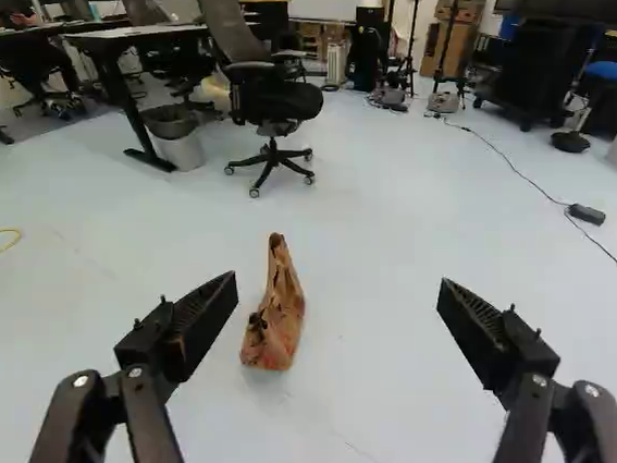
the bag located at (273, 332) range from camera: 83.0 cm
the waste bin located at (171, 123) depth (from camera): 170.4 cm
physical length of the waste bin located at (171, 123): 49.6 cm
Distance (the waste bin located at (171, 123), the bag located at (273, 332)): 160.9 cm
